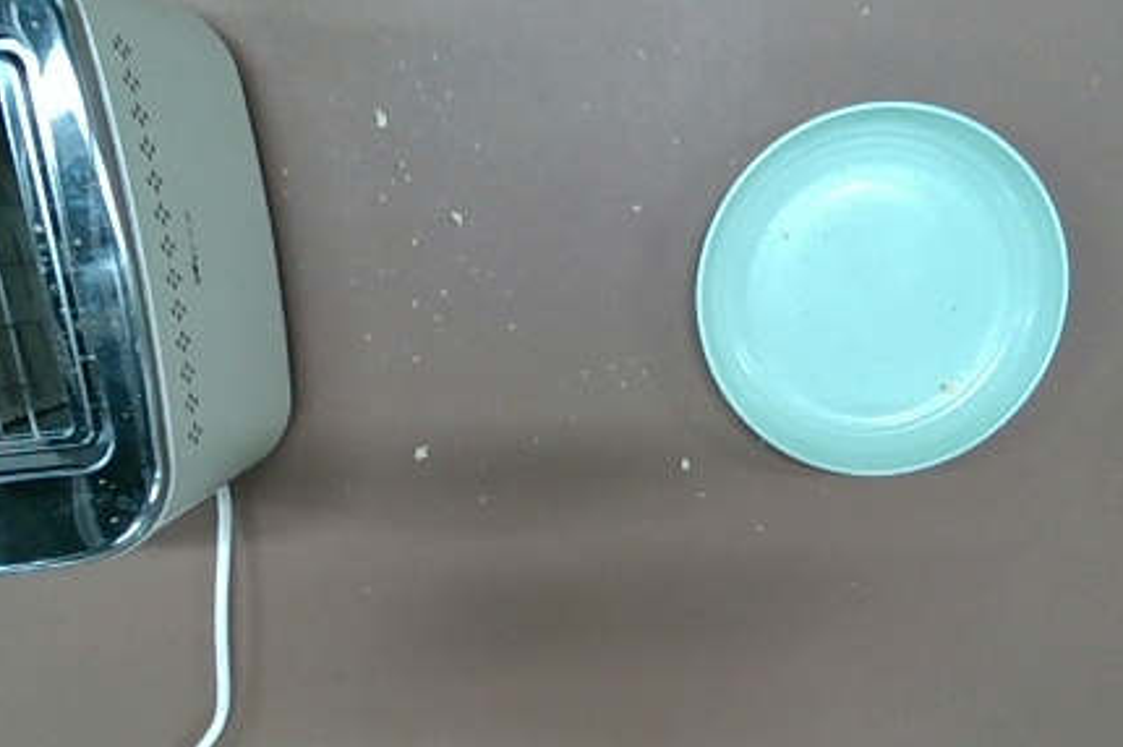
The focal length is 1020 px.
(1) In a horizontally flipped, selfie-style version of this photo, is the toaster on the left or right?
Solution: right
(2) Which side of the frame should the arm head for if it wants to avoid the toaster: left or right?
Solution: right
